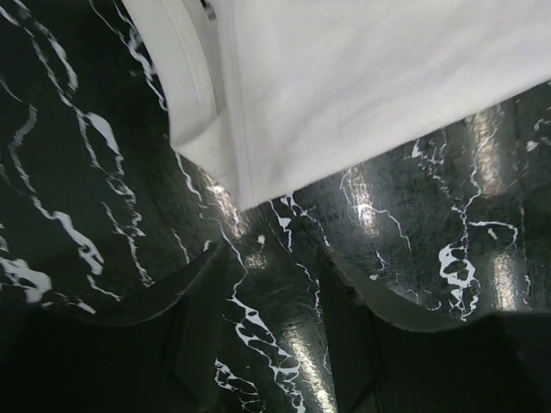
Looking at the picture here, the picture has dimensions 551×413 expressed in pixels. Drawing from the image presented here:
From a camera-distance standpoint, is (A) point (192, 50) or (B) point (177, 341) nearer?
(B) point (177, 341)

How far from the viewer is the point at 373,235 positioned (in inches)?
9.40

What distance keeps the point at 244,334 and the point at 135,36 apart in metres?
0.22

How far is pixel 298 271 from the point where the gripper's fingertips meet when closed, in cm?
10.4

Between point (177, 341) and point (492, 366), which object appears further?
point (177, 341)

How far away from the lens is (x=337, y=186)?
0.22 meters

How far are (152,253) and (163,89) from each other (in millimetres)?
112

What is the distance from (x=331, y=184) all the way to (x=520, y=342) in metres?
0.19

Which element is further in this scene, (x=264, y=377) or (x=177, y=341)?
(x=264, y=377)

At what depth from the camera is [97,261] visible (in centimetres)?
24.0

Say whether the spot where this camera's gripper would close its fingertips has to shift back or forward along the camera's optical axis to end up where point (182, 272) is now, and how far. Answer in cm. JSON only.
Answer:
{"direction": "back", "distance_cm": 4.6}

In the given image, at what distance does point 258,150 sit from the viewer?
0.20 m

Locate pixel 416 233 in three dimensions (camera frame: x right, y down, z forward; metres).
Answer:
(0.100, 0.017, 0.240)

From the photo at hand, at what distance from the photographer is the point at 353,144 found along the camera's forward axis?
198 mm

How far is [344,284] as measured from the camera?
9.6 centimetres

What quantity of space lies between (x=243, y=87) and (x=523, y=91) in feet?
0.52

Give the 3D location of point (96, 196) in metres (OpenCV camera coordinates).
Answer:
(-0.119, -0.009, 0.220)

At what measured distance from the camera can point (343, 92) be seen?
0.19 m

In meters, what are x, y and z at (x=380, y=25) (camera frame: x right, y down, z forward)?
(0.056, -0.099, 0.178)

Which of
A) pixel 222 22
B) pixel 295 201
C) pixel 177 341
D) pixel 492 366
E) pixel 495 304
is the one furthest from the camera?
pixel 495 304

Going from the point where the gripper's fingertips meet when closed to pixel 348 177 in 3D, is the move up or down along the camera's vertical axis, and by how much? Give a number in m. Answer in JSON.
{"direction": "up", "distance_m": 0.040}

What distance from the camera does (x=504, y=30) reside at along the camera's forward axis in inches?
7.04

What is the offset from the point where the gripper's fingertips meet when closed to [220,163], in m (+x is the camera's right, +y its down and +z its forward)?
(-0.033, -0.048, 0.059)

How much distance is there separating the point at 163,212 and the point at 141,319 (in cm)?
17.2

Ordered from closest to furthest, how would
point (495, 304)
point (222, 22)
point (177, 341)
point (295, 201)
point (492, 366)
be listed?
point (492, 366)
point (177, 341)
point (222, 22)
point (295, 201)
point (495, 304)

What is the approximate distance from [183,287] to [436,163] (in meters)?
0.19

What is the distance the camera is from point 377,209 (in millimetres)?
231
